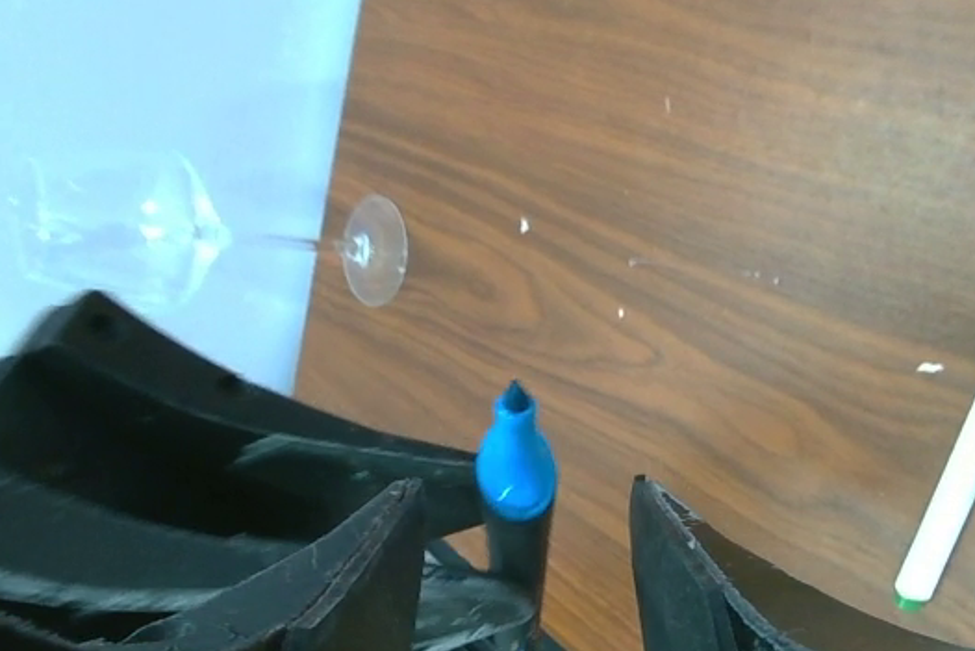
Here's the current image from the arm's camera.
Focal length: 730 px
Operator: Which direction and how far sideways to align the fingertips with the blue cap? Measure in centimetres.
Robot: 0.2 left
